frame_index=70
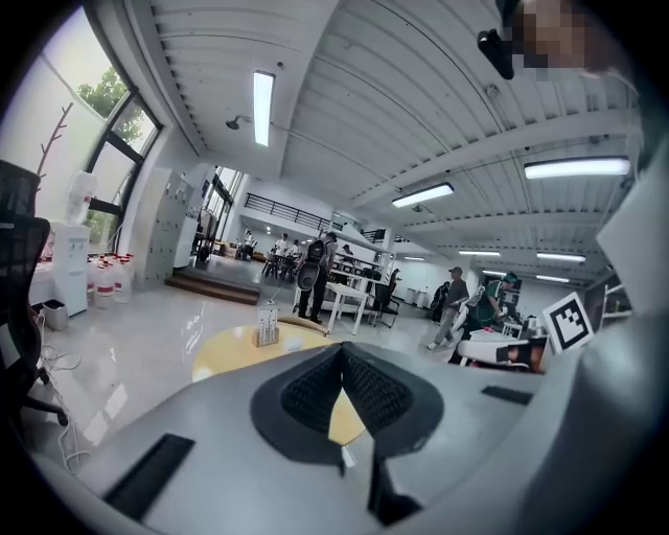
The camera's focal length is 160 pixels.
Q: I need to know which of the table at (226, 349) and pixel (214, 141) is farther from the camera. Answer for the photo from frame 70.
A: pixel (214, 141)
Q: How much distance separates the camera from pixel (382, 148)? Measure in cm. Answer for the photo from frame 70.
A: approx. 197 cm
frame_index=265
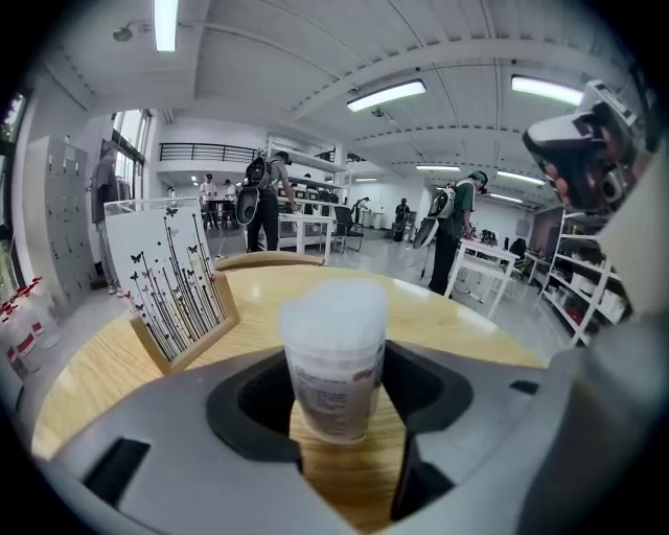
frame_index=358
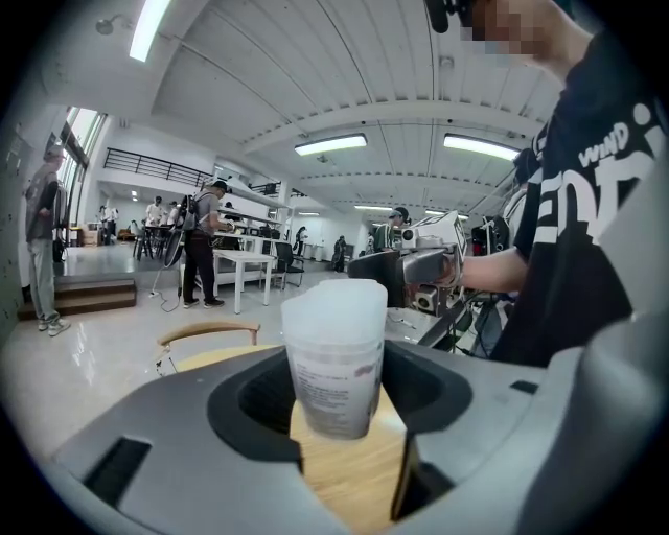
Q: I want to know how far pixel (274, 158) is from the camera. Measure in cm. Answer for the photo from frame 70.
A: approx. 270 cm
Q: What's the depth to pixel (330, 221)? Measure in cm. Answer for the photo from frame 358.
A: approx. 554 cm
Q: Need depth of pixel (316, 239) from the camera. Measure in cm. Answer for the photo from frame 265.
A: approx. 349 cm
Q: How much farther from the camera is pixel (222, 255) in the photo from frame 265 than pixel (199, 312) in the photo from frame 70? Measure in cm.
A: 63 cm
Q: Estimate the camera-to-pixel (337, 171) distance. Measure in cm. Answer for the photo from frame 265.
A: approx. 360 cm
